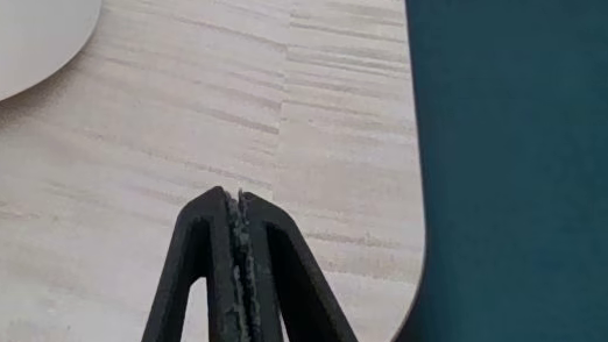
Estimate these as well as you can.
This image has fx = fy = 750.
Input: I need to know: is the spot at (422, 15) over 68 centimetres from the camera?
Output: Yes.
Input: What's the range from the camera to the spot at (444, 197) (cm)? Round it. Say it as you would aloud.
Output: Seventy-six centimetres.
Input: Would you say the spot at (516, 121) lies more than 50 centimetres from where the camera is?
Output: Yes.
Input: Find the distance between the spot at (22, 239) and the camera. (in cm) Round it. Say it as you would aloud.
Output: Twenty-eight centimetres.
Input: Tell me how far it is between the spot at (516, 121) and the spot at (131, 256). (in cm) Round it. Say it as you would aloud.
Output: Sixty-seven centimetres.
Input: How far are the spot at (22, 239) and the spot at (444, 197) from each other (cm)? Round it. Say it as you would aloud.
Output: Fifty-four centimetres.
